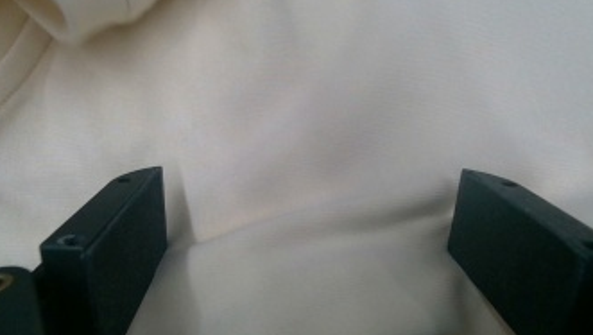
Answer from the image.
Ranking the spot at pixel (201, 309) and the spot at pixel (67, 138) by distance from the camera, which comes out farther? Answer in JSON.
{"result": "spot at pixel (67, 138)"}
Say how far the spot at pixel (253, 271) is from the spot at pixel (67, 138). I need it in cm. Answer in JSON.
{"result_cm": 7.1}
Give me the depth of the spot at pixel (253, 271). I need it in cm. Answer in JSON.
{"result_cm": 9.6}
For this image, determine the depth of the spot at pixel (86, 79). I need it in cm. Answer in JSON.
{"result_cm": 12.4}
